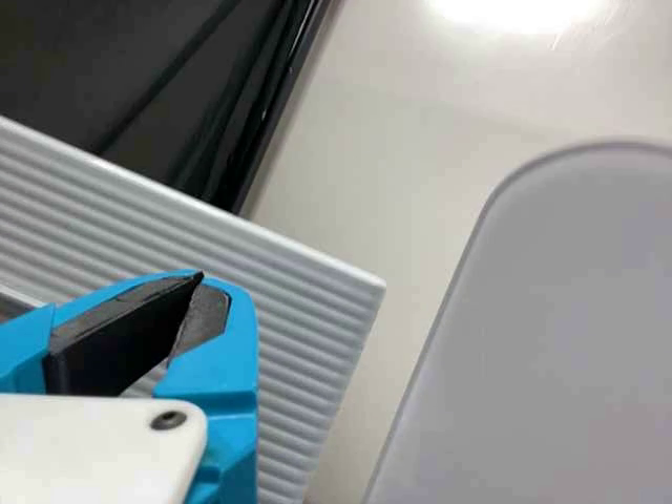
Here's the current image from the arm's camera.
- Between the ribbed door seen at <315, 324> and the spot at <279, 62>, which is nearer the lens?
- the ribbed door seen at <315, 324>
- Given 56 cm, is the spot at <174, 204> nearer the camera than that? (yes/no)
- yes
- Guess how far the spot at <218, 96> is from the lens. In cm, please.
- 92.1 cm
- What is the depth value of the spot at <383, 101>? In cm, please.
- 91.8 cm
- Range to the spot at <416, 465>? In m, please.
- 0.167 m
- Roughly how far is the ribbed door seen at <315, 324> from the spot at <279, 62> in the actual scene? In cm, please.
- 83.7 cm
